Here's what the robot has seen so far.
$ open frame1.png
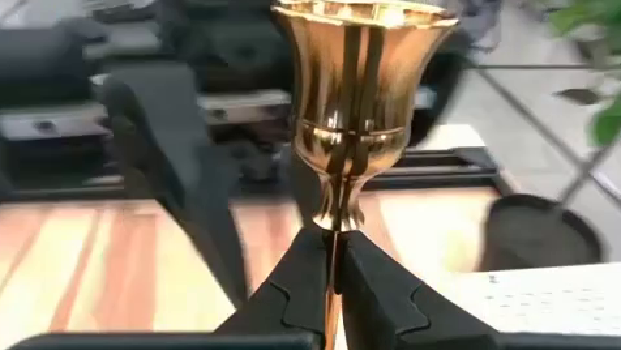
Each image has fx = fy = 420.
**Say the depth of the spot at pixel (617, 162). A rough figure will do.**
Approximately 2380 mm

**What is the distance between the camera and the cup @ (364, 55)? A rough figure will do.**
Approximately 82 mm

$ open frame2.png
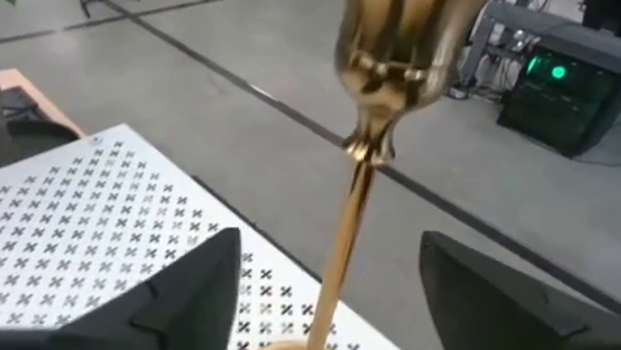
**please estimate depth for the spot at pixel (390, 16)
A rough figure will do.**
Approximately 85 mm

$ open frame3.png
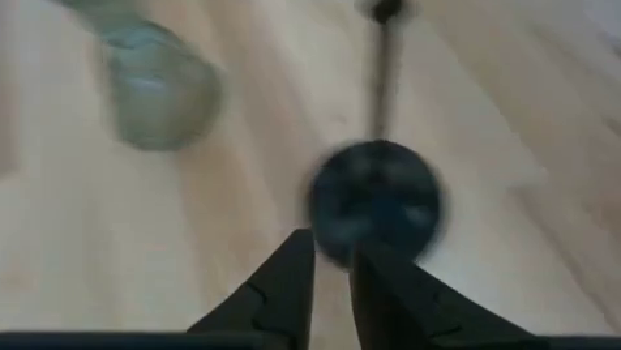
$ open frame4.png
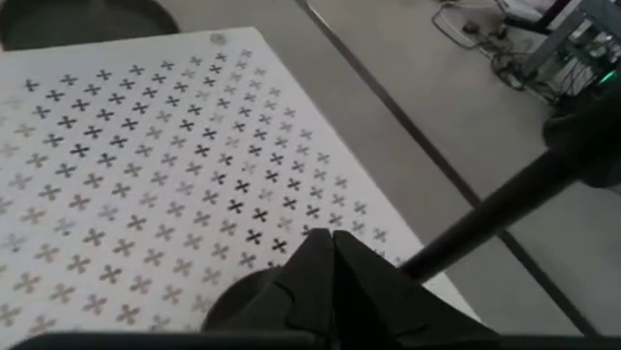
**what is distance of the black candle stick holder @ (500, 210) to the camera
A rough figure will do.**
Approximately 69 mm

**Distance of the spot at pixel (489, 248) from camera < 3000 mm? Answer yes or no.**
Yes

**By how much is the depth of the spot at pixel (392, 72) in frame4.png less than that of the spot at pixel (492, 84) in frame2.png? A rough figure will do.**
686 mm

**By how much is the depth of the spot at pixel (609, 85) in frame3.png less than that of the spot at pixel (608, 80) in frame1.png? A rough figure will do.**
90 mm

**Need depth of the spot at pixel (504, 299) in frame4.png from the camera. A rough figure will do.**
Approximately 1564 mm

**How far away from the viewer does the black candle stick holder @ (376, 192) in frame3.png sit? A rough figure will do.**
Approximately 197 mm

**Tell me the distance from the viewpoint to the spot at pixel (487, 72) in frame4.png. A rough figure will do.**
Approximately 2606 mm

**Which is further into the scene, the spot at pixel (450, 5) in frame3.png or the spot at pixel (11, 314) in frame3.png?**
The spot at pixel (450, 5) in frame3.png

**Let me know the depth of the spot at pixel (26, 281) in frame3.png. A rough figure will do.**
Approximately 210 mm

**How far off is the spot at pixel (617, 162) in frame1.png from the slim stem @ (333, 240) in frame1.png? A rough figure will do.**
Approximately 2831 mm

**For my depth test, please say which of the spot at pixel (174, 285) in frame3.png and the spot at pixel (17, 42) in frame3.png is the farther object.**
The spot at pixel (17, 42) in frame3.png

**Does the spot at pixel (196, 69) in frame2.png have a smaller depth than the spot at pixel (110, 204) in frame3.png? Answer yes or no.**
No

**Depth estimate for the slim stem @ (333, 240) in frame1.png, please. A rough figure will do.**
Approximately 95 mm

